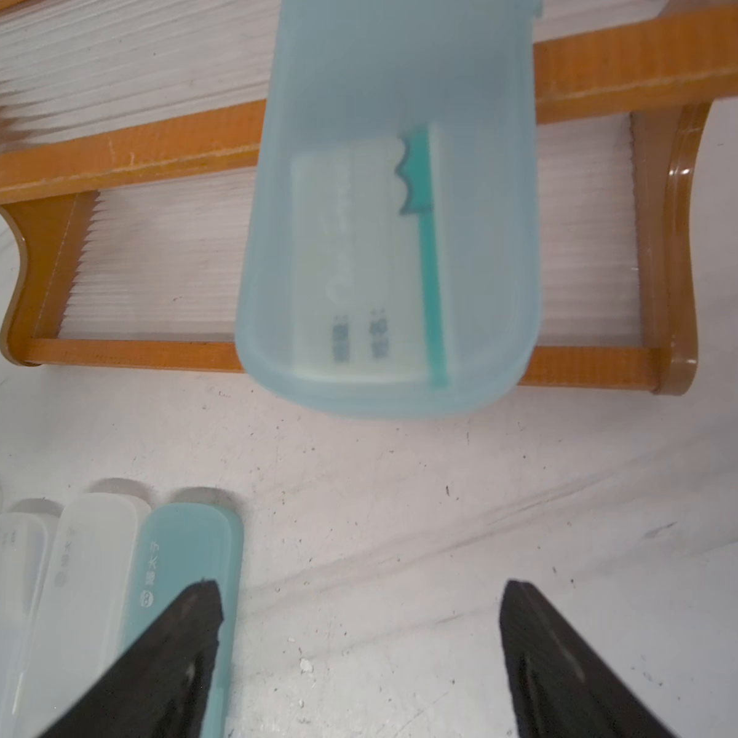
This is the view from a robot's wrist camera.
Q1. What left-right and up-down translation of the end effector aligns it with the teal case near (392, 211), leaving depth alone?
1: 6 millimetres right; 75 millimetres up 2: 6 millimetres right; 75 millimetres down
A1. 1

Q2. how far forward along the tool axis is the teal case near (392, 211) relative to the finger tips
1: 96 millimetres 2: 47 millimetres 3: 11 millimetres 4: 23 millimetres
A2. 2

